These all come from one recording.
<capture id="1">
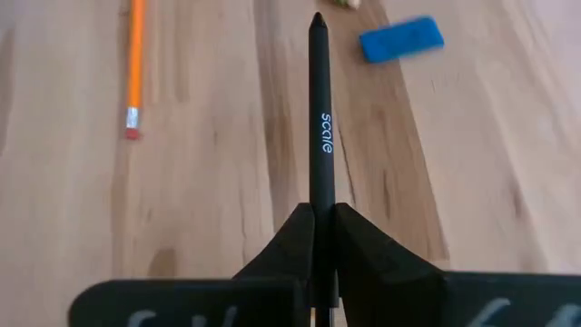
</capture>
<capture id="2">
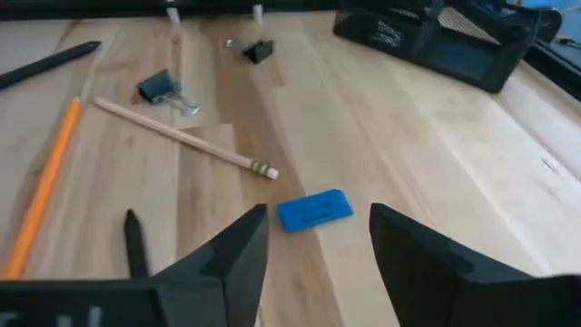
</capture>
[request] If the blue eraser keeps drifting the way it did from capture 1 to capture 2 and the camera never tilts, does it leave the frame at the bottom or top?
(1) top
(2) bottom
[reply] 2
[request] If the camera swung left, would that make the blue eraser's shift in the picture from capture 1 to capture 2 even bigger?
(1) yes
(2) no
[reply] 2
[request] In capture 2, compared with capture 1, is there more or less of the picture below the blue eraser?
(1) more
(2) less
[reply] 2
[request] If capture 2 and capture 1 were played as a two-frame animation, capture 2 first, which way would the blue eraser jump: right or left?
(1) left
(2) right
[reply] 2
